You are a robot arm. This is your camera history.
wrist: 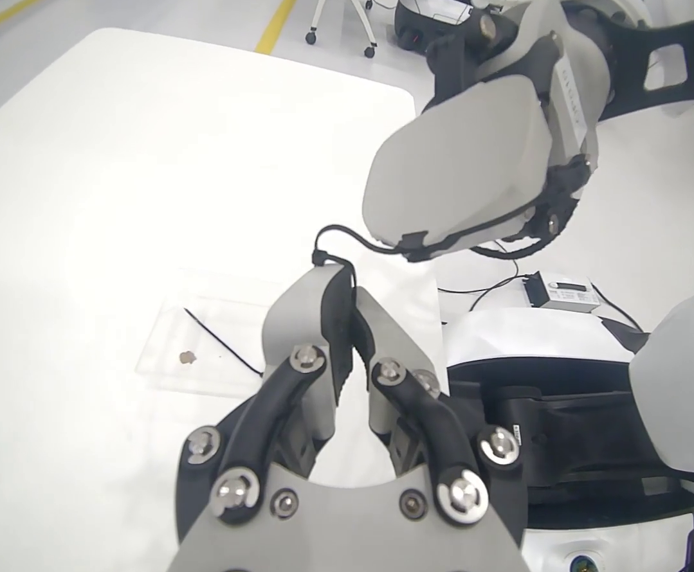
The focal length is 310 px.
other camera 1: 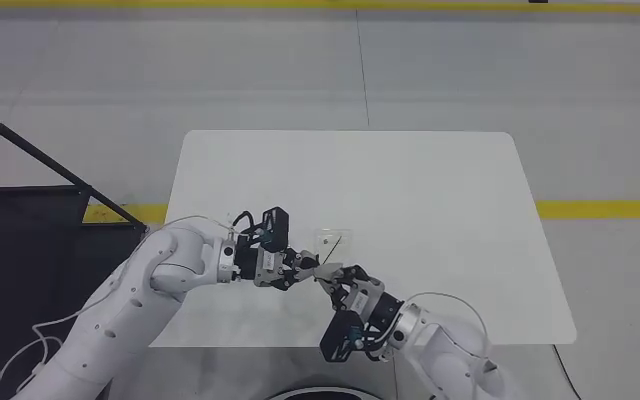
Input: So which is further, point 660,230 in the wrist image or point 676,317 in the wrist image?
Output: point 660,230 in the wrist image
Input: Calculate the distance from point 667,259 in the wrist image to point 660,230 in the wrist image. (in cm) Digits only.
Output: 23.9
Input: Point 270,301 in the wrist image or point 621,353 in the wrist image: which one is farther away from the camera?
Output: point 621,353 in the wrist image
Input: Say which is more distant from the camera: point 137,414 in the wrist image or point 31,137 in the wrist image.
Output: point 31,137 in the wrist image
